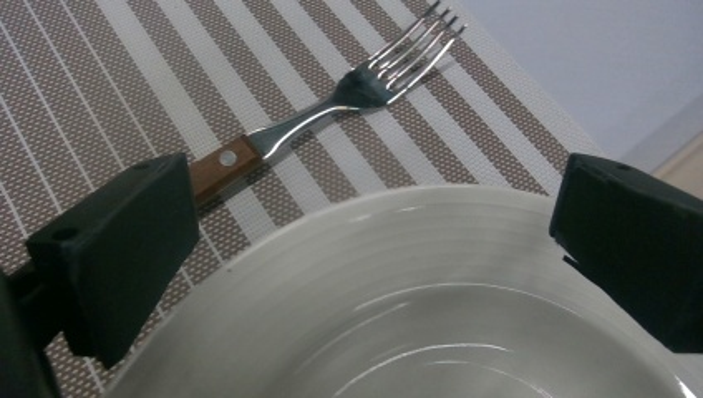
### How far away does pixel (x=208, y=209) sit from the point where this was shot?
139 mm

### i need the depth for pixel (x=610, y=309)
109 mm

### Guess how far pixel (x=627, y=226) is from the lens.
70 mm

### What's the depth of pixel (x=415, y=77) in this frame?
167 mm

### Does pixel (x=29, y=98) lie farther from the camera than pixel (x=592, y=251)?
yep

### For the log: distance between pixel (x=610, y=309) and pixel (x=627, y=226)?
54 mm

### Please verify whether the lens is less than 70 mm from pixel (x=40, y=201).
nope

